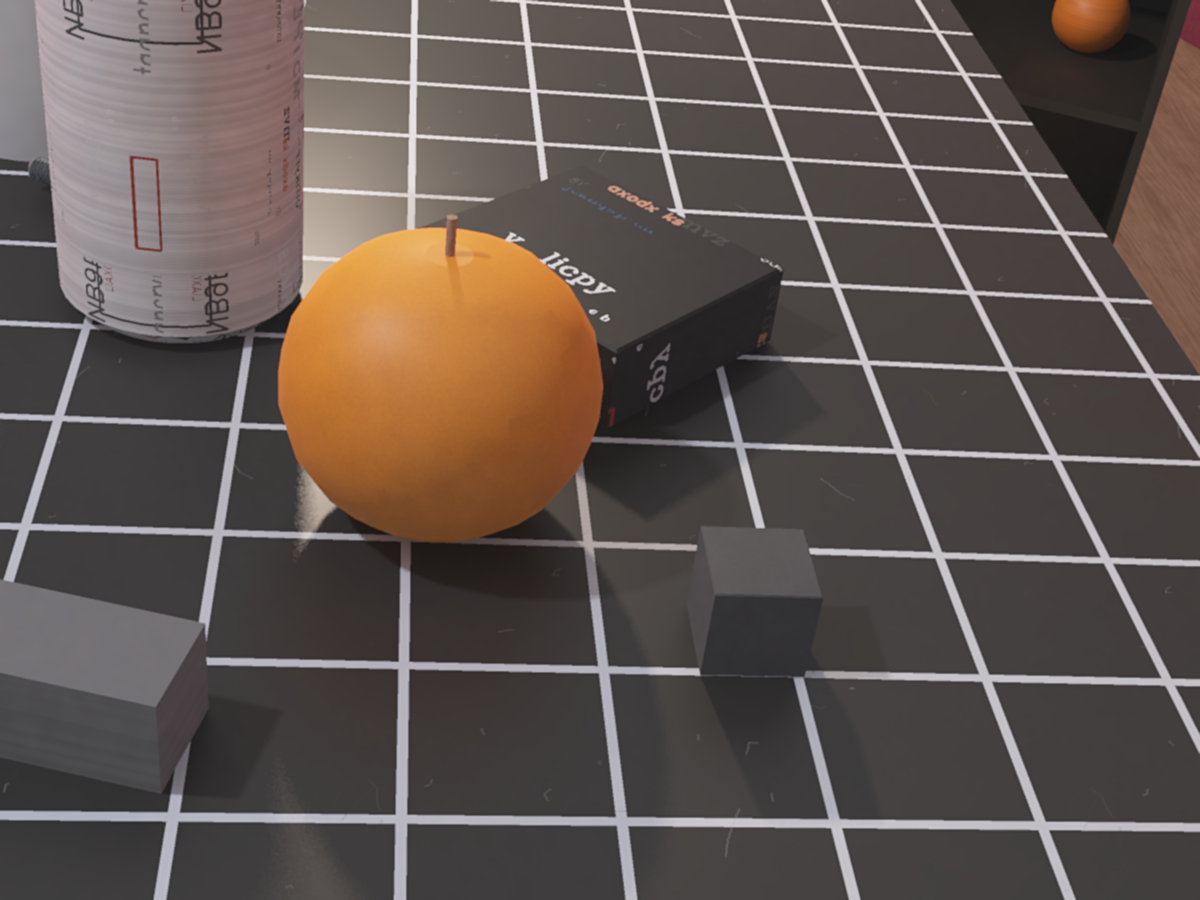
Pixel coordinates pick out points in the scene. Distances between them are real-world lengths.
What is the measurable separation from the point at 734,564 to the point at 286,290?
7.20 inches

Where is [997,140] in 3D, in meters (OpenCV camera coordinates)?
(0.162, -0.126, 0.689)

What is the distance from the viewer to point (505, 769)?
37.9 centimetres

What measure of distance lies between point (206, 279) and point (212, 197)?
0.03 metres

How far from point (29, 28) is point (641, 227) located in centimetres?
21.1

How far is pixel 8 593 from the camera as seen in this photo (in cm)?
37.1

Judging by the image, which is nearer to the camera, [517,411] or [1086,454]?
[517,411]

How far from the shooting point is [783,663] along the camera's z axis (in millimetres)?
411

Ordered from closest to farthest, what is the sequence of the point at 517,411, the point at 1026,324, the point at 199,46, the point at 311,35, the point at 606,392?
the point at 517,411 → the point at 199,46 → the point at 606,392 → the point at 1026,324 → the point at 311,35

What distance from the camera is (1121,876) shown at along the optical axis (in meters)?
0.37

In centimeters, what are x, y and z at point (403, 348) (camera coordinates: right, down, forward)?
(-4.6, -2.4, 39.4)

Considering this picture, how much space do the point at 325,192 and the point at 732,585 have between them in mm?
260

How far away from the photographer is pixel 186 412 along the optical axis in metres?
0.48

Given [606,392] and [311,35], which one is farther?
[311,35]

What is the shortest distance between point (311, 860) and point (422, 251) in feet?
0.48

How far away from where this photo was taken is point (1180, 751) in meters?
0.41

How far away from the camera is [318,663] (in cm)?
40.0

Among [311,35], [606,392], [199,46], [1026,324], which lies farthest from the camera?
[311,35]

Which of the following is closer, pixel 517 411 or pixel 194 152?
pixel 517 411

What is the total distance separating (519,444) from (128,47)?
0.15m

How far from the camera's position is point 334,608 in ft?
1.37

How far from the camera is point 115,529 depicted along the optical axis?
17.01 inches

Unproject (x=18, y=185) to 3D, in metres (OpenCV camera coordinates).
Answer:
(-0.196, -0.089, 0.572)
